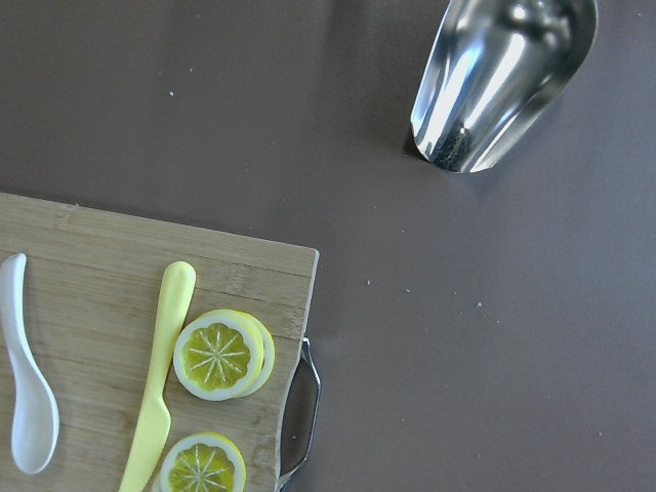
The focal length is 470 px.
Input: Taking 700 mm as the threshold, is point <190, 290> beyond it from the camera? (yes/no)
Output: No.
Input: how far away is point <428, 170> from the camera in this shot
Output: 349 mm.
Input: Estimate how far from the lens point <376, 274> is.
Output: 346 mm.
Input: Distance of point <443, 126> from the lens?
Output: 333 mm.
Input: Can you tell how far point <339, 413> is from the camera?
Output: 341 mm.
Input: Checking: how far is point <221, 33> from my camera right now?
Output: 362 mm.
